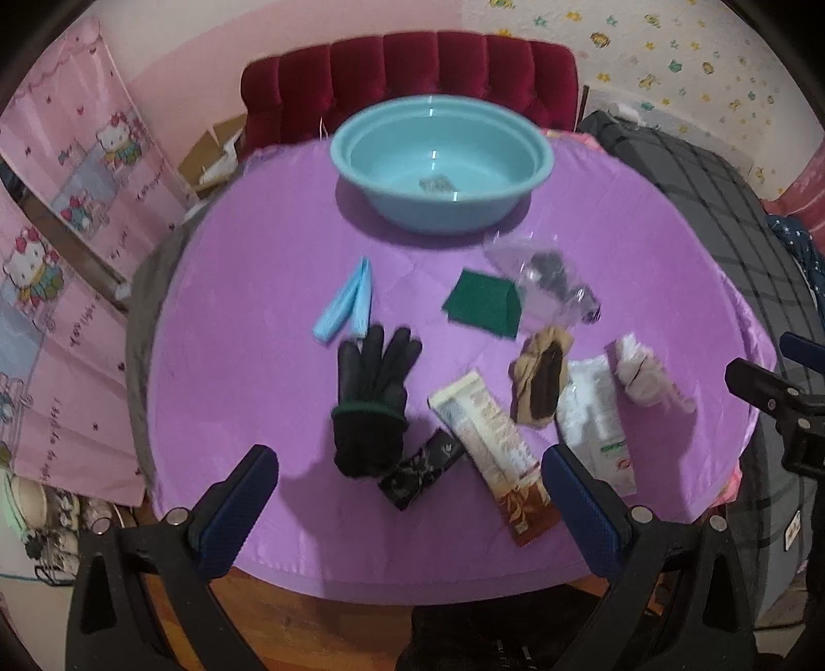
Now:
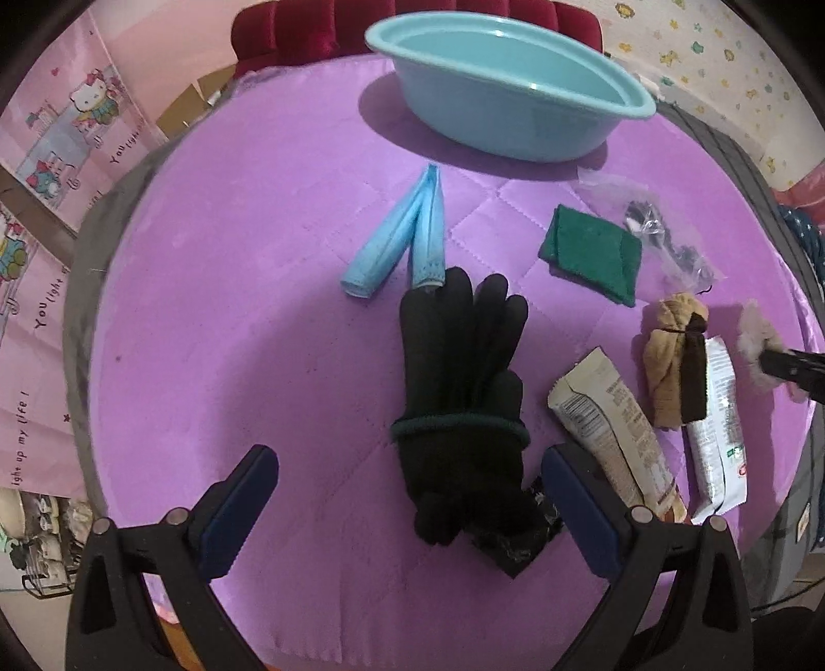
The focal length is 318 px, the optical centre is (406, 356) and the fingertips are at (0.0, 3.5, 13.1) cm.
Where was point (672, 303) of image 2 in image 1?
[538, 335]
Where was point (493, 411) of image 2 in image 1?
[382, 404]
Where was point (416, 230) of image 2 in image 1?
[354, 303]
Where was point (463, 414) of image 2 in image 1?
[363, 405]
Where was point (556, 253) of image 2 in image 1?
[450, 307]
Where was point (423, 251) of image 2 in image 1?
[356, 316]
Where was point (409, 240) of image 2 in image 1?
[349, 309]
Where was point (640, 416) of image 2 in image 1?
[498, 415]
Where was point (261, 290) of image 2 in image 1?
[263, 335]
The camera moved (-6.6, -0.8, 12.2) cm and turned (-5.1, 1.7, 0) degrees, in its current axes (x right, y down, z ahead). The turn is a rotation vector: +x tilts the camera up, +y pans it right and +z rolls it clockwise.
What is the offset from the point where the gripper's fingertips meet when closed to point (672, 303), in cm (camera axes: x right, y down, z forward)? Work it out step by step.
In image 1: (538, 335)
Lens distortion: too large to triangulate
Depth by eye ≈ 15.9 cm
Right of the camera ≈ 18.2 cm
Down from the camera ≈ -3.7 cm
From the fingertips = (right, down, depth) − fingertips = (18.2, -3.7, 15.9) − (0.0, 3.5, 13.1) = (18.2, -7.2, 2.8) cm
Between the fingers? no
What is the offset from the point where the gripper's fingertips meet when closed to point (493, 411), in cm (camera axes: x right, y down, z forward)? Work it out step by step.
In image 1: (382, 404)
Lens distortion: small
Without the rotation = (382, 404) rotated by (5.1, -1.7, 0) degrees = (373, 375)
Disparity in x = 373 − 493 = -120 px
Pixels from centre = 373 − 406 = -33 px
Depth = (focal length × move right − pixels from centre × move ahead) / disparity = (318 × (-6.6) − (-33) × 12.2) / (-120) = (-2098.8 − (-402.6)) / (-120) = -1696.2 / (-120) = 14.1 cm
Right of the camera = (x − centre x) × depth / focal length = (493 − 406) × 14.1 / 318 = 3.9 cm
Down from the camera = (y − centre y) × depth / focal length = (411 − 356) × 14.1 / 318 = 2.4 cm
From the fingertips = (right, down, depth) − fingertips = (3.9, 2.4, 14.1) − (0.0, 3.5, 13.1) = (3.9, -1.1, 1.0) cm
Between the fingers? maybe
